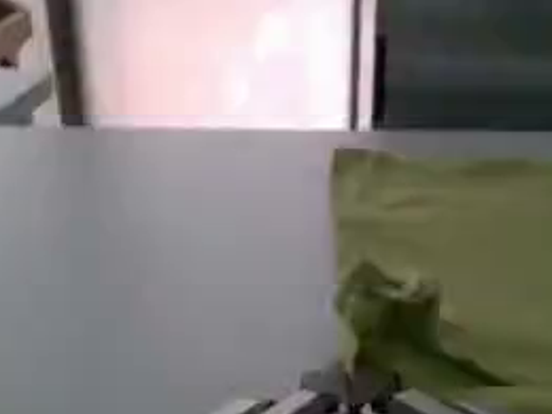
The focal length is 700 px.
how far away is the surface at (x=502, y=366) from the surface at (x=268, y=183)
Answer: Approx. 219 mm.
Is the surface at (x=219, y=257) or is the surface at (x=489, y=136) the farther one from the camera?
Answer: The surface at (x=489, y=136).
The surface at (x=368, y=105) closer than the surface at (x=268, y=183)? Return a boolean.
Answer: False
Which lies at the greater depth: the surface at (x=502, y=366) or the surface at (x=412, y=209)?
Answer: The surface at (x=412, y=209).
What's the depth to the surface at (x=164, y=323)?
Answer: Approx. 302 mm.
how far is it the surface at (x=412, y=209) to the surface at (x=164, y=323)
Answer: Approx. 172 mm.
